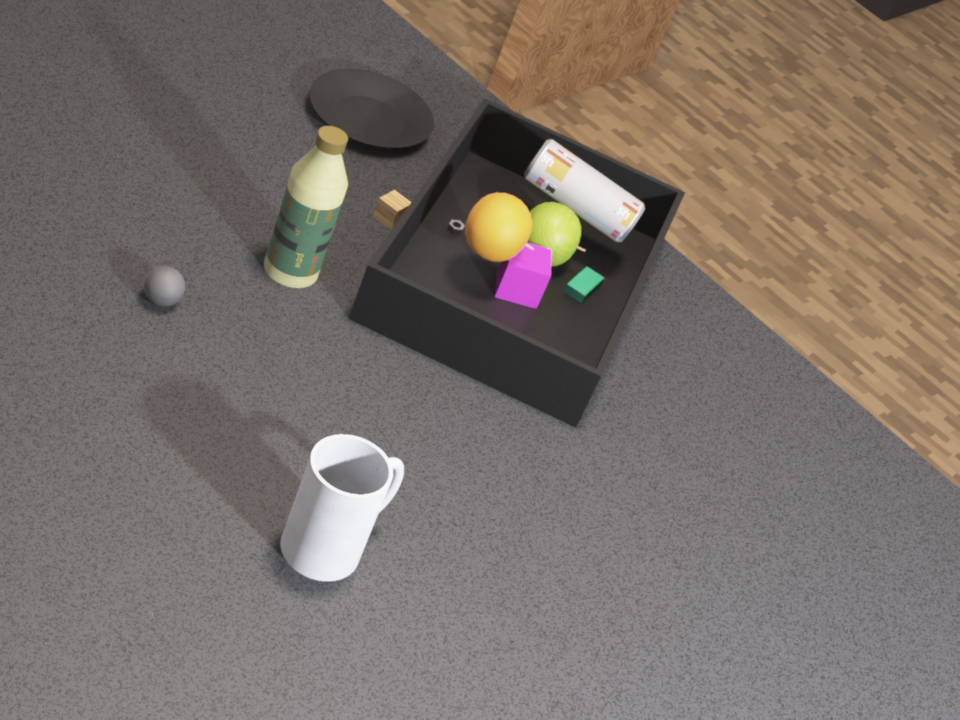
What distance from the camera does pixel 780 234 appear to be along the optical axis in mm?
3619

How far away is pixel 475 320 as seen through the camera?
176.7 centimetres

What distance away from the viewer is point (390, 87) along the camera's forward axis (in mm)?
2129

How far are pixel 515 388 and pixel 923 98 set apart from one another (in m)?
2.742

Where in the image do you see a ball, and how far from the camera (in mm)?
(164, 286), 1718 mm

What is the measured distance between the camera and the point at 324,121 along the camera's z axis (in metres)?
2.061

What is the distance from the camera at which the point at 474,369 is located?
180.3 centimetres

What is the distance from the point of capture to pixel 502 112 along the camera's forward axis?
2.058m

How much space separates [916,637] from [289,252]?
73.6 centimetres

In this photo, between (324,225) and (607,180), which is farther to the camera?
(607,180)

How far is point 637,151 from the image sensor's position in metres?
3.681

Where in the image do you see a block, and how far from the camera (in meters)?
[584, 284], 1.959 meters

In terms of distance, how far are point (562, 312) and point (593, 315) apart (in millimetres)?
37

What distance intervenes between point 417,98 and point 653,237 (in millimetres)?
330

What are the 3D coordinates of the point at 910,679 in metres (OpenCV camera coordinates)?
(0.413, 0.307, 1.690)

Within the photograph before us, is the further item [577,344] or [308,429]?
[577,344]

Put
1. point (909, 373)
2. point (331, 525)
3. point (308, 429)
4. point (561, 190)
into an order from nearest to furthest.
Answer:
point (331, 525) → point (308, 429) → point (561, 190) → point (909, 373)

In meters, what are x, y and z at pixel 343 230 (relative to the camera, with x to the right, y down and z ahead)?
(-0.149, -0.141, 1.923)

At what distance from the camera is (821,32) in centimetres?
433.9
